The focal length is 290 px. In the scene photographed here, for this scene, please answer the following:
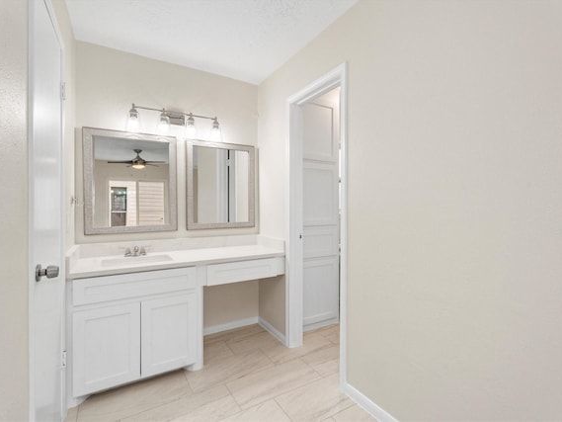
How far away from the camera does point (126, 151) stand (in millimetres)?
2520

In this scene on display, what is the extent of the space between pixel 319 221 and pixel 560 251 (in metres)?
2.05

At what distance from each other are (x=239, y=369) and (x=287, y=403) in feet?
1.76

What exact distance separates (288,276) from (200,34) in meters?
2.05

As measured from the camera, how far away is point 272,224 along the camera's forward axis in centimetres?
287

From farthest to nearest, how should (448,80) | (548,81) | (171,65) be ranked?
(171,65) → (448,80) → (548,81)

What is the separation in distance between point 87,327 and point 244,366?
44.3 inches

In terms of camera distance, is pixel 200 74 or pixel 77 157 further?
pixel 200 74

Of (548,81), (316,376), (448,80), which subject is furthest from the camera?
(316,376)

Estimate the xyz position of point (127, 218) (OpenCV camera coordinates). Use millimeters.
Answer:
(-1282, 66, 2514)

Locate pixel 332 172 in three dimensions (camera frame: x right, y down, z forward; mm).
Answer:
(537, -400, 3040)

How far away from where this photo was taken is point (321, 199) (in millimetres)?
2958

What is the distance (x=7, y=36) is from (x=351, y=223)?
1.72 metres

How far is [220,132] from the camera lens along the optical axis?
290 cm

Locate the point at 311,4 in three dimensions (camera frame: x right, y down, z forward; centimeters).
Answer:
(20, -132, 187)

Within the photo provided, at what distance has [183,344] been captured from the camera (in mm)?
2165

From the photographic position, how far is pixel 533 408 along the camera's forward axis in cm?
106

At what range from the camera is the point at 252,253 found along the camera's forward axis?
2.59m

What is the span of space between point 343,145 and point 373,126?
262 mm

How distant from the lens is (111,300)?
1.93 meters

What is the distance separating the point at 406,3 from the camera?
151 cm

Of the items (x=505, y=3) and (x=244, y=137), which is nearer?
(x=505, y=3)

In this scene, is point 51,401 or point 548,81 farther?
point 51,401
